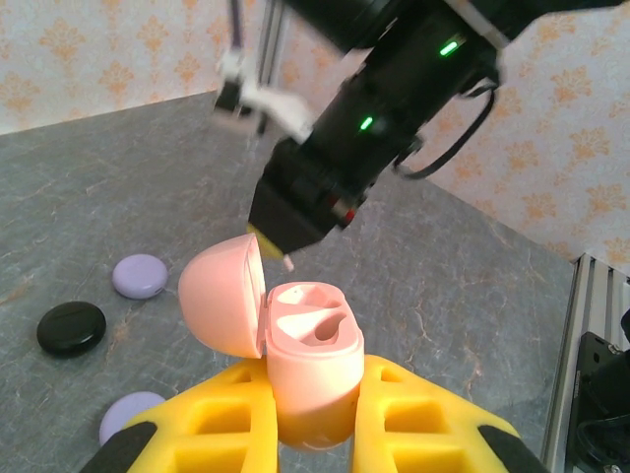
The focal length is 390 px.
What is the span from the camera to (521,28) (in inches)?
7.46

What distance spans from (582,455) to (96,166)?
625mm

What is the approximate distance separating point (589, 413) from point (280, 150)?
0.423 m

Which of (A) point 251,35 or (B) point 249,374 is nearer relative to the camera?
(B) point 249,374

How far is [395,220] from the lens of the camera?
0.581m

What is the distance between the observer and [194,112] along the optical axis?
66.6 centimetres

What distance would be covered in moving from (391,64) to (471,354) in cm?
33.6

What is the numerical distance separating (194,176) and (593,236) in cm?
64.6

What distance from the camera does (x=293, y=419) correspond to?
0.072m

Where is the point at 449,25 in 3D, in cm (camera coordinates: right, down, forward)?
(7.3, -11.2, 20.3)

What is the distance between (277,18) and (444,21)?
26.61 inches

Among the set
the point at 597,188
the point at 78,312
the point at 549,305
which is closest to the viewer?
the point at 78,312

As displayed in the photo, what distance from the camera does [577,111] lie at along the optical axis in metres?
0.580

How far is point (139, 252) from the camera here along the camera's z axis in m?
0.411

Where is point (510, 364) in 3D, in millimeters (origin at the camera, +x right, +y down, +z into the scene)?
(225, 142, 432)

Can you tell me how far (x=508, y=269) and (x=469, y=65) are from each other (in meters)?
0.431

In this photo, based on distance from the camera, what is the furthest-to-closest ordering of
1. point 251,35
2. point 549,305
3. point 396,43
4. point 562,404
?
point 251,35 > point 549,305 > point 562,404 > point 396,43

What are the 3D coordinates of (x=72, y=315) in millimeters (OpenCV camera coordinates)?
(-197, 65, 319)

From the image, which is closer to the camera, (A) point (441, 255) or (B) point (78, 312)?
(B) point (78, 312)

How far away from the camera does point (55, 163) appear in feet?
1.576

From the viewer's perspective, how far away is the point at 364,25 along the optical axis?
0.202 metres

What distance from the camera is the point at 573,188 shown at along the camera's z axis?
24.66 inches

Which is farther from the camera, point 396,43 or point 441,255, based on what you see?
point 441,255
